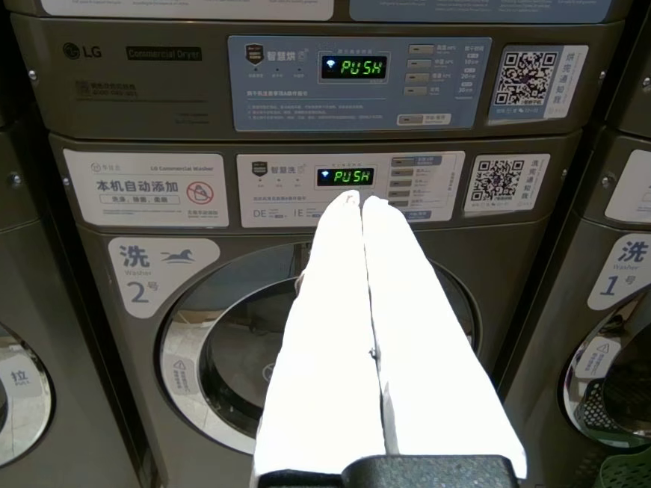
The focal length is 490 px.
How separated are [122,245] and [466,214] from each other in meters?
0.462

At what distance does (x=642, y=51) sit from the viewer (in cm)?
57.9

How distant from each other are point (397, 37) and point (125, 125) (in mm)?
311

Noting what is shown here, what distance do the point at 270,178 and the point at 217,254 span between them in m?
0.137

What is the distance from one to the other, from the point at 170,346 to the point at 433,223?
17.53 inches

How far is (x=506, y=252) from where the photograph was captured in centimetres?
72.7

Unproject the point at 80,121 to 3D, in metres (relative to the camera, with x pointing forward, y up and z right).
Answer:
(0.541, 0.137, -0.273)

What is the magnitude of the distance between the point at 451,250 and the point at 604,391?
1.520 ft

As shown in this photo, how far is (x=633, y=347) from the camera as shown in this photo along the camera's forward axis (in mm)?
839

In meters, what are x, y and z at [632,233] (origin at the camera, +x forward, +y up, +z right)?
(0.692, 0.015, 0.429)

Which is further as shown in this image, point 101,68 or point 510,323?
point 510,323

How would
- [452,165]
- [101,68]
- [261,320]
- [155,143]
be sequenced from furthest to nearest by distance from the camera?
[261,320], [452,165], [155,143], [101,68]

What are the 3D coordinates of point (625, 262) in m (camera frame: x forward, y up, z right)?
(0.722, -0.027, 0.438)

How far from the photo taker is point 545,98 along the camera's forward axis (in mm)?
583

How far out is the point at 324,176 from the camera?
60.3cm

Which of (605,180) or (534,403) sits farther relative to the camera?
(534,403)

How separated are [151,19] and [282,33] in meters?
0.130

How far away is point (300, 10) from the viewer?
0.486 meters

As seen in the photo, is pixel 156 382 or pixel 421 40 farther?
pixel 156 382

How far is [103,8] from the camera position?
0.473 m

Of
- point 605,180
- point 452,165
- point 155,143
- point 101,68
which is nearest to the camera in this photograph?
point 101,68

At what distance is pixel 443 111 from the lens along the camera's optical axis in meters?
0.570

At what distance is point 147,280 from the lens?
0.683m
